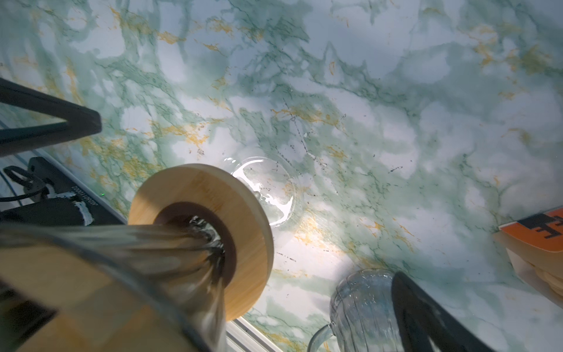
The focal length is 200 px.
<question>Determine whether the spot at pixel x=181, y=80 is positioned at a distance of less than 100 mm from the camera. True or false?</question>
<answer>false</answer>
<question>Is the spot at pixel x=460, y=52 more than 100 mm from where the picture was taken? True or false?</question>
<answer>true</answer>
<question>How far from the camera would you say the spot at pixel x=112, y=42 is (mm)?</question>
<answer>244 mm</answer>
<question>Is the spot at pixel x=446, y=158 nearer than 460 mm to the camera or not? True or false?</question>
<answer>true</answer>
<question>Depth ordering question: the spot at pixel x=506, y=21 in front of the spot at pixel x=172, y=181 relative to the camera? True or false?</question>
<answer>false</answer>
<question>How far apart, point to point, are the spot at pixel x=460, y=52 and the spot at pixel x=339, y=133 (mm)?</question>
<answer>123 mm</answer>
